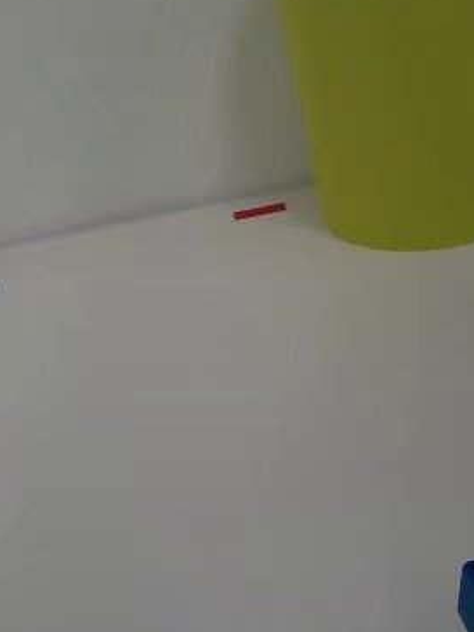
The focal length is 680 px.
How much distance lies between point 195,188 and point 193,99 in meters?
0.078

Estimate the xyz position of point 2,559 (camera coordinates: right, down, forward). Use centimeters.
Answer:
(-10.8, 11.2, 30.0)

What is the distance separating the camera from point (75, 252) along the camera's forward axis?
0.610m

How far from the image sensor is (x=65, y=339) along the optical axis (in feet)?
1.559

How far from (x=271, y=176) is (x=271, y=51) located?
107mm

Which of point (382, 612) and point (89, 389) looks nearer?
point (382, 612)

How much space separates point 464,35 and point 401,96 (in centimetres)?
4.5

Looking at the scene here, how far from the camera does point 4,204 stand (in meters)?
0.634

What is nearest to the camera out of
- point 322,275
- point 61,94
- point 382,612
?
point 382,612

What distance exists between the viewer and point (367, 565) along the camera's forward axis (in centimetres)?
26.3

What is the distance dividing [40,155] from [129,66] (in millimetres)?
109

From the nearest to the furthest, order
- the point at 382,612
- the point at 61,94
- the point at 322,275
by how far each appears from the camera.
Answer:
the point at 382,612
the point at 322,275
the point at 61,94

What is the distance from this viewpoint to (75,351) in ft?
1.500

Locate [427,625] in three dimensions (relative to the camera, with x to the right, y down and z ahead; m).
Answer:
(0.069, 0.111, 0.236)

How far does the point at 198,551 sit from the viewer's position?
11.19 inches

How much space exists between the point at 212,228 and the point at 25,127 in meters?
0.183

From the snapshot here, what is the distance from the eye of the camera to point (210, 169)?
2.090ft

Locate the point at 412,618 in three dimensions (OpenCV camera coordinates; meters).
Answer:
(0.064, 0.110, 0.239)

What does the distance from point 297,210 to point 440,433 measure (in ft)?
1.033

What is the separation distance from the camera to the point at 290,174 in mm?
649

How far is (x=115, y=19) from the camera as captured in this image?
565mm

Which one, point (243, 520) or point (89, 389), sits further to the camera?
point (89, 389)

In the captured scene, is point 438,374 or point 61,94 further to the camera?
point 61,94
